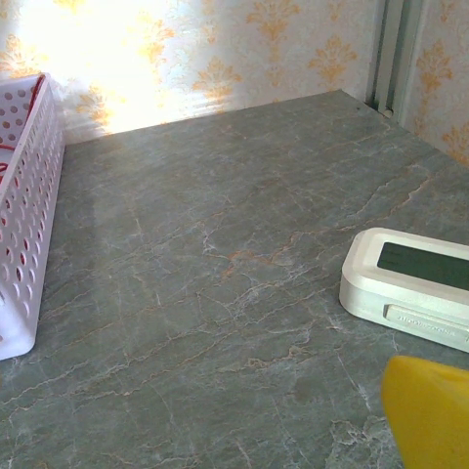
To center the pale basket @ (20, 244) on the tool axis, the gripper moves 10.2 cm left and 3.4 cm down.
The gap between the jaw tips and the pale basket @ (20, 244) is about 17.0 cm.
